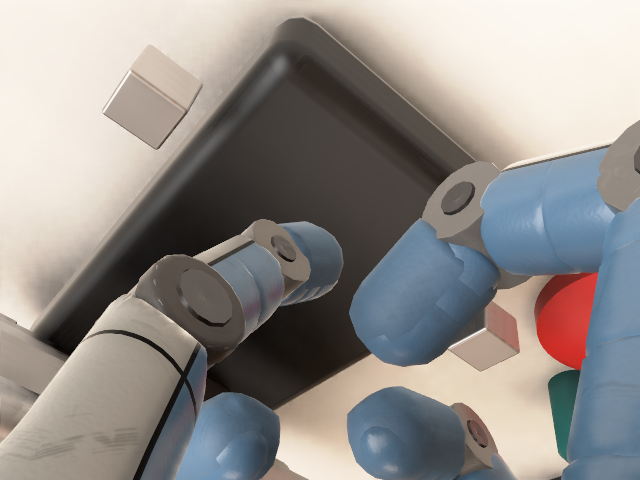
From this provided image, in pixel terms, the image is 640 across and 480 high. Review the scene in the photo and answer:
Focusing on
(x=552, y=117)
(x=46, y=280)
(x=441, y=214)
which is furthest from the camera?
(x=46, y=280)

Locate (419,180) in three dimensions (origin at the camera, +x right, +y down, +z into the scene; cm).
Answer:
(2.7, -1.6, 16.4)

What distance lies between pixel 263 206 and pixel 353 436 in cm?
8.8

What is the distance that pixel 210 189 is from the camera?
0.176 m

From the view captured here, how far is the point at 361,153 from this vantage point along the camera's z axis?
16.1cm

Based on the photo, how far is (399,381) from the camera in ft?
0.903

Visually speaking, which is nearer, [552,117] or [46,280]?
[552,117]

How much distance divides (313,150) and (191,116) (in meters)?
0.053

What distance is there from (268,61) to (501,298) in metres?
0.132

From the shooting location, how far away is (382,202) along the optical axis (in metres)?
0.171

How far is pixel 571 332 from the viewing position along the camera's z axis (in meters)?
0.218

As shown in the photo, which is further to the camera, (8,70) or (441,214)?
(8,70)

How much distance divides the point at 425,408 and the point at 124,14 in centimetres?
13.7

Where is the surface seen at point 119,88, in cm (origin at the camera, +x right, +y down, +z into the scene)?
(-4.6, -3.5, 14.1)

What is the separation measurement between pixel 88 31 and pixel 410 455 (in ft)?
0.491

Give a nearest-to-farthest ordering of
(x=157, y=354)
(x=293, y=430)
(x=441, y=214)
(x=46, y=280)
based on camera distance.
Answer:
(x=157, y=354) → (x=441, y=214) → (x=46, y=280) → (x=293, y=430)

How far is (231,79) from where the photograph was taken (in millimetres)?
183

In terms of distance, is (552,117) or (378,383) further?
(378,383)

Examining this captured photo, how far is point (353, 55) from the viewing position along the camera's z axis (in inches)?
6.54

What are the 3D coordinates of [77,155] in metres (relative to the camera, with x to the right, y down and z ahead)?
(-0.084, -0.029, 0.211)

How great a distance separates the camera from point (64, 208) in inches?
9.06

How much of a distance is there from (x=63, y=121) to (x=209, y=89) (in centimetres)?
5.4

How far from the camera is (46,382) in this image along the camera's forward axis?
0.168 metres
